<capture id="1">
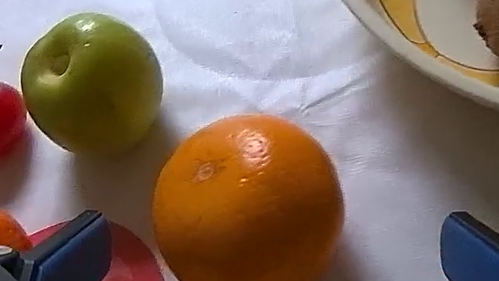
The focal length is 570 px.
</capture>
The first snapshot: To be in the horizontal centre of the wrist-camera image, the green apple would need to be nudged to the right.
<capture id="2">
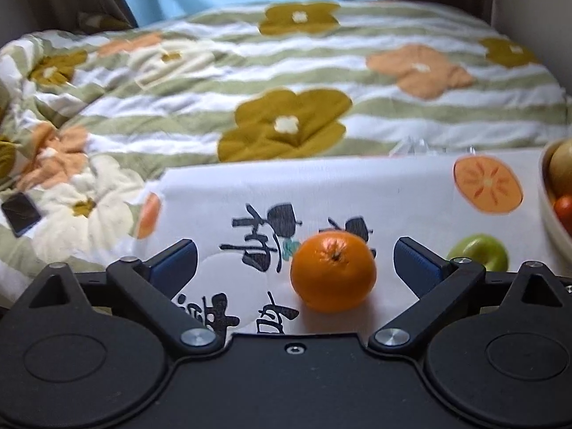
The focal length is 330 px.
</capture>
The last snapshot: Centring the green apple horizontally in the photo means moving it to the left.
